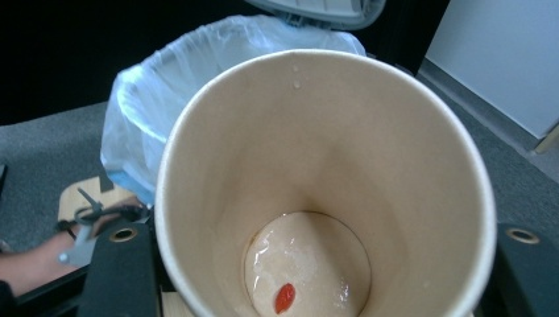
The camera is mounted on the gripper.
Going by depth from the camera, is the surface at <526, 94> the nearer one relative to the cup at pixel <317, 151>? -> No.
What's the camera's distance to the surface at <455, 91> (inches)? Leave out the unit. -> 61.4
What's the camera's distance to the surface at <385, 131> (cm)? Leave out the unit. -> 9.3
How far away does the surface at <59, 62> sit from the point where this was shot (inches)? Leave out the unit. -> 43.1
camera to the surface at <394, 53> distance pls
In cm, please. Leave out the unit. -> 149.3
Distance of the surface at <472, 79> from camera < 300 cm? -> Yes.
